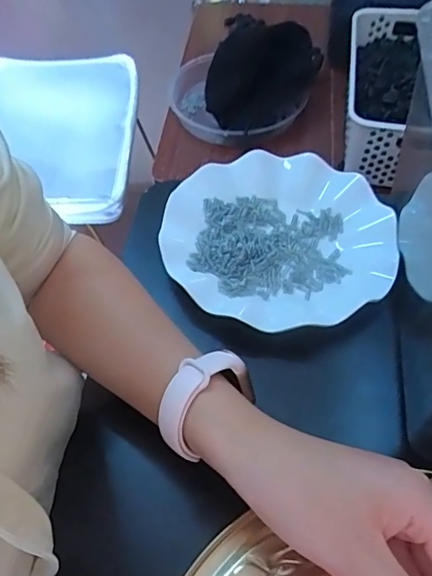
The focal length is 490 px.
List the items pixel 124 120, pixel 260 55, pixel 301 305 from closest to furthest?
pixel 301 305 < pixel 260 55 < pixel 124 120

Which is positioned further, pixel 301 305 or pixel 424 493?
pixel 301 305

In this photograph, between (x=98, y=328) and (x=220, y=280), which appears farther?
(x=220, y=280)

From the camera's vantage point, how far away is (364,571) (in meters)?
0.196

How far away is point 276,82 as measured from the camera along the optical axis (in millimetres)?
870

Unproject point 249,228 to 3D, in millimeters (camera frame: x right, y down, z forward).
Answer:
(28, -48, 428)

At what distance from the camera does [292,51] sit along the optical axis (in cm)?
85.6

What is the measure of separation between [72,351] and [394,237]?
26.3 cm

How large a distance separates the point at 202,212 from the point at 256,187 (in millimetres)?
58

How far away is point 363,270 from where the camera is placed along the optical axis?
1.275 ft

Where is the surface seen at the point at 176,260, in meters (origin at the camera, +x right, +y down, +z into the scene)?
(-0.031, -0.019, 0.390)

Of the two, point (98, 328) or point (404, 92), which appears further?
point (404, 92)

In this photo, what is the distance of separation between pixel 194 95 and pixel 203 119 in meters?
0.090

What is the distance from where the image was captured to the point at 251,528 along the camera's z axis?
27.8 centimetres

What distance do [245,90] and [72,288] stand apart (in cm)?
67.7

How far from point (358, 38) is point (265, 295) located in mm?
703

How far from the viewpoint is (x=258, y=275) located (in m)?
0.398

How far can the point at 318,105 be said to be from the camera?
92.7 cm

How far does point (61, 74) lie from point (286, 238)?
121.8cm

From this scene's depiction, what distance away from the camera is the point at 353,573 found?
19.7 centimetres

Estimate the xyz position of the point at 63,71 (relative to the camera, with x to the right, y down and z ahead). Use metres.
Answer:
(-0.415, -0.577, 1.403)

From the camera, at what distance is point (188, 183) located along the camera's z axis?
17.45 inches

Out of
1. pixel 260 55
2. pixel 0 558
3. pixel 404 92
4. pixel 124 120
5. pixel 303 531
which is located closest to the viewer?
pixel 0 558
